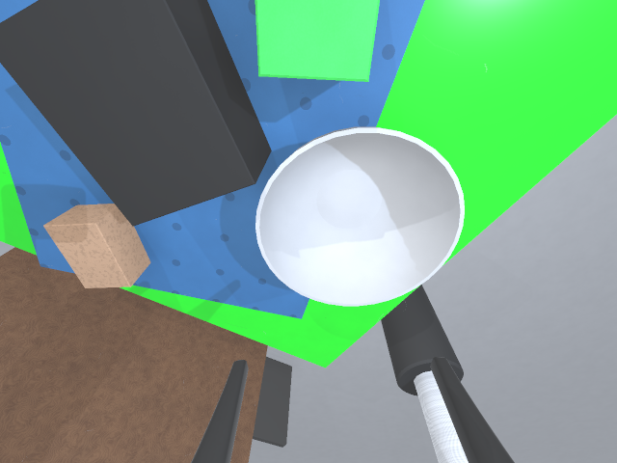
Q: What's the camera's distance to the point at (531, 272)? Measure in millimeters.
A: 1142mm, roughly.
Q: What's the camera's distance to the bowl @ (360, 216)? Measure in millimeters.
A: 260mm, roughly.
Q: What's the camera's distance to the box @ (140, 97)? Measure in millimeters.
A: 143mm, roughly.
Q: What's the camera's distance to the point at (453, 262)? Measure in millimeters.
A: 1123mm, roughly.
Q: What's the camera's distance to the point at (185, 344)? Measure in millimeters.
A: 588mm, roughly.
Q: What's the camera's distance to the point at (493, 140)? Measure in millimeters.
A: 225mm, roughly.
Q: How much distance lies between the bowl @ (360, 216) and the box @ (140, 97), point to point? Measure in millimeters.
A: Just about 189mm.
